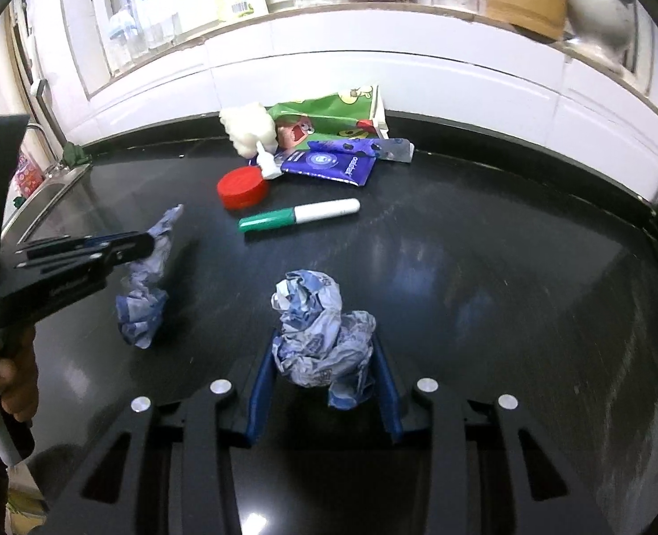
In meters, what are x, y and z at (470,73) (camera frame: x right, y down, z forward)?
(0.148, -0.202, 0.205)

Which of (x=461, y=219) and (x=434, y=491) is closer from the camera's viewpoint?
(x=434, y=491)

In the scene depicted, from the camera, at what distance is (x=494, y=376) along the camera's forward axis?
0.131 meters

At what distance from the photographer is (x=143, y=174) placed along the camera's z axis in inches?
13.28

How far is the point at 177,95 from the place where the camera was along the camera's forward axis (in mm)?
340

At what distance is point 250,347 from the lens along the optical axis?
0.157 metres

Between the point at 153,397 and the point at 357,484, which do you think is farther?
the point at 153,397

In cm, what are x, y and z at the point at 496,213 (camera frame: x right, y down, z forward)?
(15.3, -5.0, 21.5)

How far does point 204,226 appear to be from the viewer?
0.234m

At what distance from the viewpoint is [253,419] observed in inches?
2.68

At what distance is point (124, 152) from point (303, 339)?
624 mm

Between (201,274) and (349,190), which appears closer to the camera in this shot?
(201,274)

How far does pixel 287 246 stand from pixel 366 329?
4.68 inches

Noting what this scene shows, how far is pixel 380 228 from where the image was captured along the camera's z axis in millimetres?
211

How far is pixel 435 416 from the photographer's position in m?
0.062

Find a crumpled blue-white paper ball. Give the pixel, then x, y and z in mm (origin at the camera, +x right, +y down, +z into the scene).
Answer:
(318, 332), at (-4, 24, 102)

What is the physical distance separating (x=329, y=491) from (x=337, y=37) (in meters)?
0.382

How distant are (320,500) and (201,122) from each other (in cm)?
47.0
